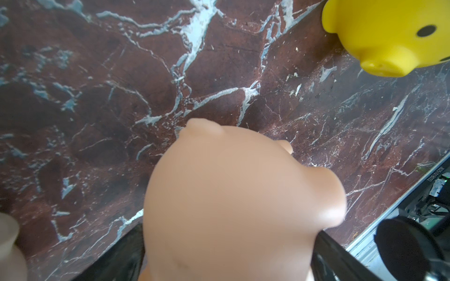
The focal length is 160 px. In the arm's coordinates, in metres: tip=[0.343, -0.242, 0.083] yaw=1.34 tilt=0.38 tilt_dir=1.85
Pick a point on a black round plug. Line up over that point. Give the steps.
Black round plug: at (409, 243)
Spot straight below the gripper: (202, 175)
Offset right in the image ≈ 0.090 m
Offset up in the image ≈ 0.002 m
Image right, in the arm's axes = (cos(yaw), sin(yaw)) = (cos(1.34), sin(1.34)) = (0.229, 0.973)
Image up, in the arm's axes = (-sin(yaw), cos(yaw)) = (-0.973, 0.229)
Move = offset right × image right + offset up × image up = 0.090 × (0.229, 0.973) + 0.002 × (-0.973, 0.229) = (0.019, 0.088) m
Target = tip + move = (0.343, -0.242) + (0.019, 0.088) = (0.362, -0.154) m
Distance to move = √(0.019² + 0.088²) = 0.090 m
Already lined up (within 0.02 m)? 0.090 ≥ 0.02, so no
